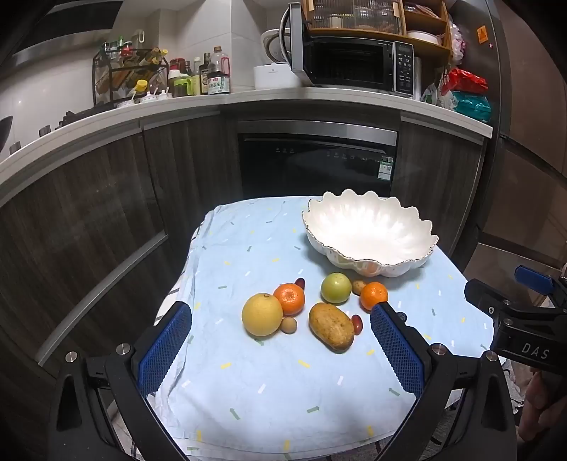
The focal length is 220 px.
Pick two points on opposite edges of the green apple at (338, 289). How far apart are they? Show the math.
True span ~ 4.8 cm
Opposite edges: (321, 282), (350, 294)
Apparent span = sqrt((350 - 321)**2 + (294 - 282)**2) = 31 px
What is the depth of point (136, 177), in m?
0.462
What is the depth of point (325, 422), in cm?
17.5
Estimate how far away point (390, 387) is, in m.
0.197
